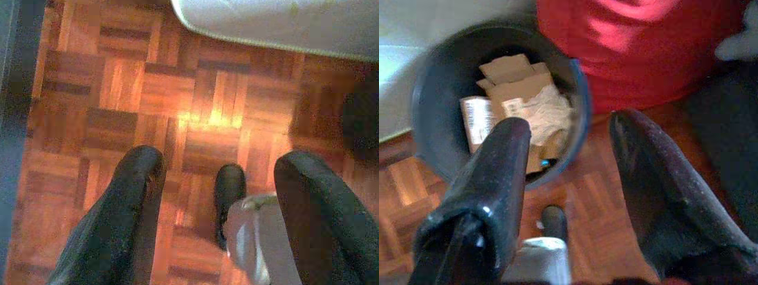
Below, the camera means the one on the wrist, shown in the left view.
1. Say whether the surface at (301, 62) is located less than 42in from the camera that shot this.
yes
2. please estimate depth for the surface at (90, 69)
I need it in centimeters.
The camera is 69.6cm from the surface at (90, 69).
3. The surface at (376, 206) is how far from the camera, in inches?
Estimated at 25.6in.
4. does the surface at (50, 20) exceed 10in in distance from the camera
yes
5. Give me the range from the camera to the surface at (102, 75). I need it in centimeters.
Maybe 69.3cm.
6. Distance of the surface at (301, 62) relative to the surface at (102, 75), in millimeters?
Roughly 478mm.
